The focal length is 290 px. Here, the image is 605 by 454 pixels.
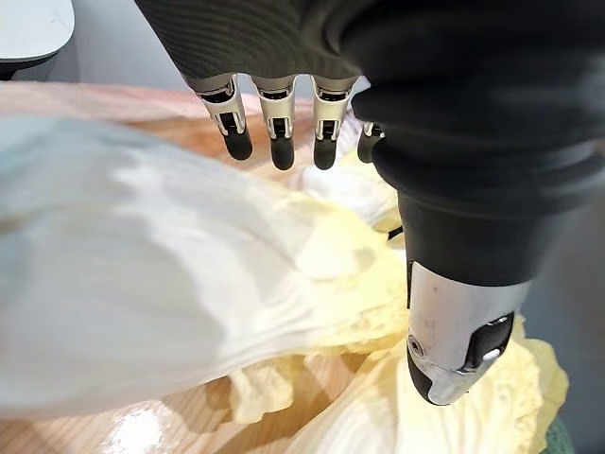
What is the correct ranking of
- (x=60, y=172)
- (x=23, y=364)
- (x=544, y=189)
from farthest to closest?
(x=60, y=172) → (x=23, y=364) → (x=544, y=189)

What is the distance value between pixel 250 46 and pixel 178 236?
0.346ft

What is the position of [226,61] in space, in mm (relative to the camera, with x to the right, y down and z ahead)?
(-25, -52, 86)

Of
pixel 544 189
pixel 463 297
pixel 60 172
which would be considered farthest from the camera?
pixel 60 172

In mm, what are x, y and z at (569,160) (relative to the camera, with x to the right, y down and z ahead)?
(47, -14, 52)

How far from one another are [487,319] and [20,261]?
0.18m

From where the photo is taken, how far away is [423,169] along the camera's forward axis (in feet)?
0.19

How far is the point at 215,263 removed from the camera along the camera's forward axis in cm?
15.3

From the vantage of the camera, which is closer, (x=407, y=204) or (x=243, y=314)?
(x=407, y=204)

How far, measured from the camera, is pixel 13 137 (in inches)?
5.65

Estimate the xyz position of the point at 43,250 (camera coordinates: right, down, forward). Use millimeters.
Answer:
(-120, 6, 128)

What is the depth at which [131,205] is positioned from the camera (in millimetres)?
150

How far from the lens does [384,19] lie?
0.161 feet

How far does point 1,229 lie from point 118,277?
53 millimetres

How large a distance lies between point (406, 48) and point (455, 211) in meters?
0.03

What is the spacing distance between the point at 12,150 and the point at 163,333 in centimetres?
11.8

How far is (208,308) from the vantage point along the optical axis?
142 millimetres

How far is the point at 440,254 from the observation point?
0.232ft

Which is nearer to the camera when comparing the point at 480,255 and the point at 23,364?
the point at 480,255

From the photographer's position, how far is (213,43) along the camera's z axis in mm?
78

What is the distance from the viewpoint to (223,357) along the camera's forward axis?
0.14 meters

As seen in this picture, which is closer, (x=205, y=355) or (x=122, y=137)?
(x=205, y=355)

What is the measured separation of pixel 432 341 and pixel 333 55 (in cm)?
8.3
